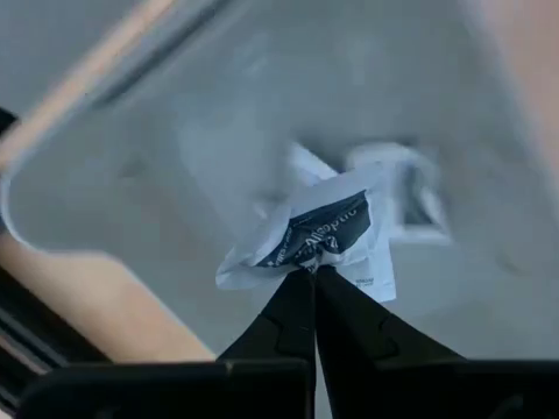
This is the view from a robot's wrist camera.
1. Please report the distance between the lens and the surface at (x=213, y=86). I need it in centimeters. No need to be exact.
Approximately 17 centimeters.
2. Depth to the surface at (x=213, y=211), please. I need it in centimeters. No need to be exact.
Close to 20 centimeters.
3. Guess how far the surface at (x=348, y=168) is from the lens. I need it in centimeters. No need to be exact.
I'd estimate 18 centimeters.
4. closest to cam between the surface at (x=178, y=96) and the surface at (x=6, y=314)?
The surface at (x=178, y=96) is nearer the lens.
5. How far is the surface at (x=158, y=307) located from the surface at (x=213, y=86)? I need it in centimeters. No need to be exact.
About 14 centimeters.
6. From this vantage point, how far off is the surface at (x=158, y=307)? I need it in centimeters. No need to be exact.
The surface at (x=158, y=307) sits about 23 centimeters away.
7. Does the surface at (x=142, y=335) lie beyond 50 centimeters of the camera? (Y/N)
N
